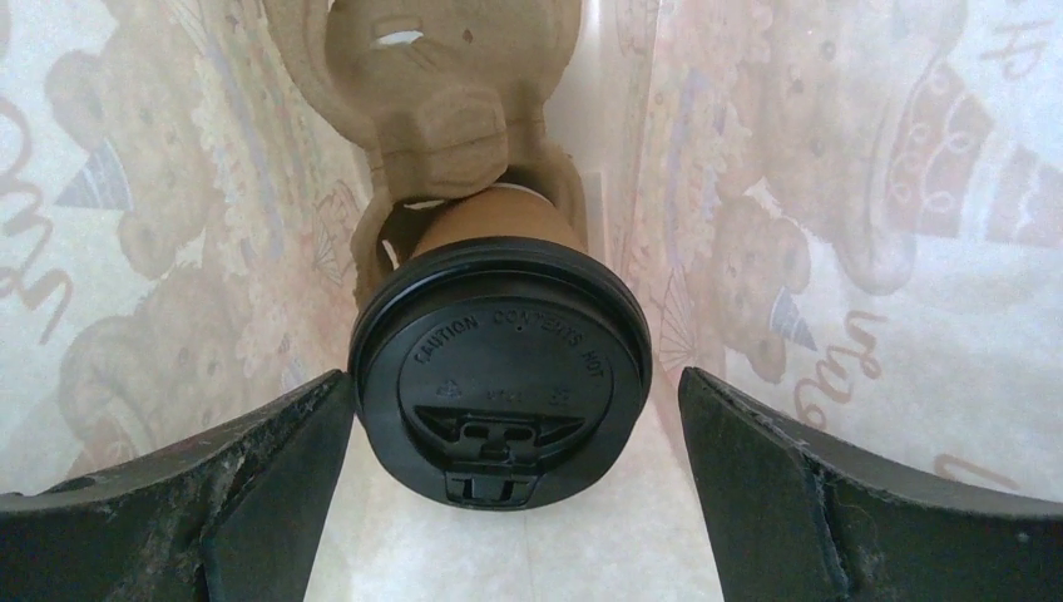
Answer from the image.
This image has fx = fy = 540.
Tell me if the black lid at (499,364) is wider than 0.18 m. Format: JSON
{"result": false}
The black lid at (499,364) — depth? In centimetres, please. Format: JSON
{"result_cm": 14.0}
